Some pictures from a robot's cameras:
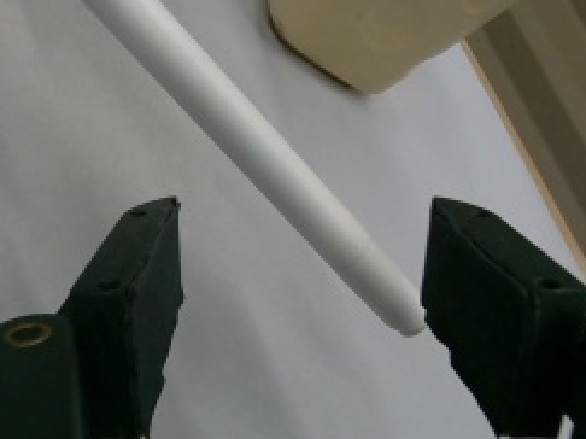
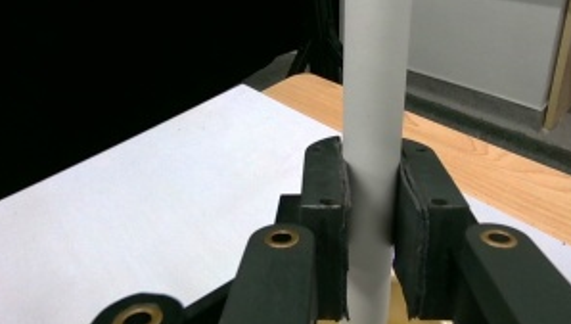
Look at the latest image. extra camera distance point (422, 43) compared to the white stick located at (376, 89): 1.41 meters
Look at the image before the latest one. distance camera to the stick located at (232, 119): 0.12 meters
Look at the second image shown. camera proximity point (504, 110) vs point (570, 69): point (570, 69)
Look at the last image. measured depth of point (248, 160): 0.41 meters
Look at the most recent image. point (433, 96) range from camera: 1.57 meters
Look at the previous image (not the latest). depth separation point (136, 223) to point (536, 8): 1.23 meters
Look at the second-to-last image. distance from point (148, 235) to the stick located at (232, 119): 0.04 meters
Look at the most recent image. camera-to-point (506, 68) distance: 1.28 meters
